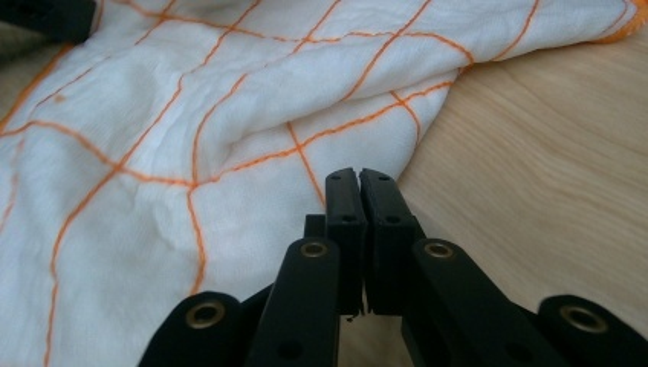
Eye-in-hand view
Prompt: Estimate depth: the cloth @ x=190, y=115. A rough figure will do. Use a full sentence.
Response: Seen from the camera, the cloth @ x=190, y=115 lies at a depth of 13 centimetres.

Prompt: Looking at this photo, what's the depth of the spot at pixel x=625, y=268? A rough figure will do. Use a full sentence.
Response: The picture puts the spot at pixel x=625, y=268 at a depth of 10 centimetres.

Prompt: What's the camera's distance to the spot at pixel x=593, y=279? A rough figure will do. Tell me briefly.
Response: The depth of the spot at pixel x=593, y=279 is 10 centimetres.

Prompt: What's the depth of the spot at pixel x=619, y=147 in this frame? A rough figure will do. Use a full sentence.
Response: The estimated depth of the spot at pixel x=619, y=147 from the camera is 12 centimetres.

Prompt: how far away is the spot at pixel x=581, y=239 from the camera in this shot
A rough figure will do. Use a full sentence.
Response: The distance from the camera to the spot at pixel x=581, y=239 comes out to 11 centimetres.

Prompt: Estimate how far from the lens the spot at pixel x=453, y=118 is. A rough figure will do. Use a full sentence.
Response: Seen from the camera, the spot at pixel x=453, y=118 lies at a depth of 13 centimetres.

Prompt: Looking at this photo, what's the depth of the spot at pixel x=414, y=136? A rough figure will do. Use a full sentence.
Response: The camera sees the spot at pixel x=414, y=136 at a depth of 12 centimetres.

Prompt: How far off is the spot at pixel x=190, y=153 from whoever took this picture? A rough figure will do. Use a full sentence.
Response: Seen from the camera, the spot at pixel x=190, y=153 lies at a depth of 12 centimetres.

